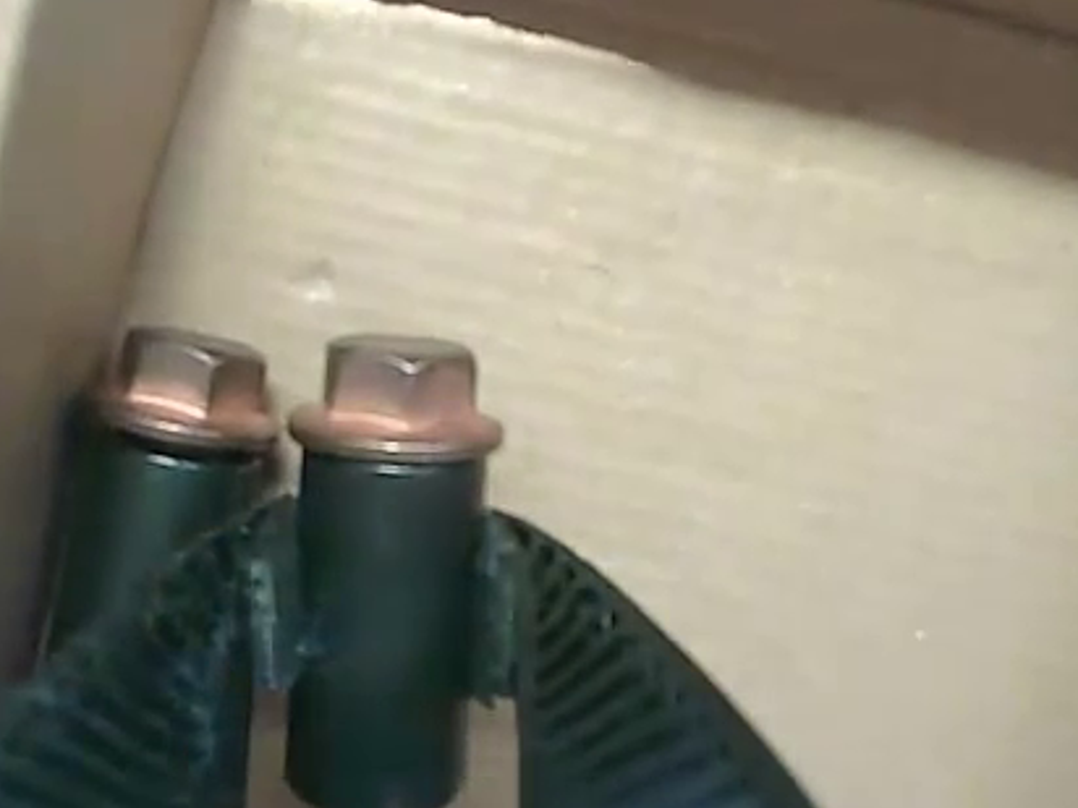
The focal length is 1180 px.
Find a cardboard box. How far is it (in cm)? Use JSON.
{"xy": [27, 189], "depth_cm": 9.5}
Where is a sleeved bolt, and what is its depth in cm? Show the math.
Position in the image: (372, 720)
Opposite edges: (298, 638), (476, 641)
Span in the image = sqrt((476 - 298)**2 + (641 - 638)**2) = 178 px
Actual span ~ 1.8 cm
Distance = focal length * actual span / span in the image = 1180 * 1.8 / 178 = 11.9 cm
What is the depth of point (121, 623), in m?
0.10
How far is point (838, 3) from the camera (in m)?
0.14
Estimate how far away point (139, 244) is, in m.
0.13
